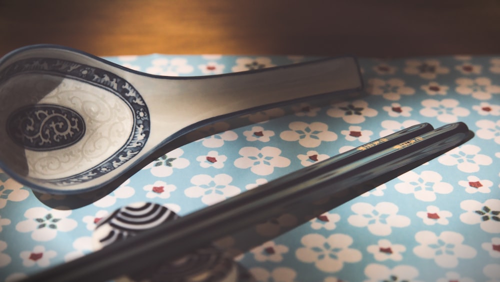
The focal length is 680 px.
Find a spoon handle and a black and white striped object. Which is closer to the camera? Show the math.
Spoon handle: pixel (251, 90), depth ≈ 25.5 cm
Black and white striped object: pixel (129, 222), depth ≈ 20.0 cm
Comparison: 20.0 < 25.5
Answer: black and white striped object
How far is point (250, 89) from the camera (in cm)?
25.5
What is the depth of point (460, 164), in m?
0.239
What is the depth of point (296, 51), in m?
0.313
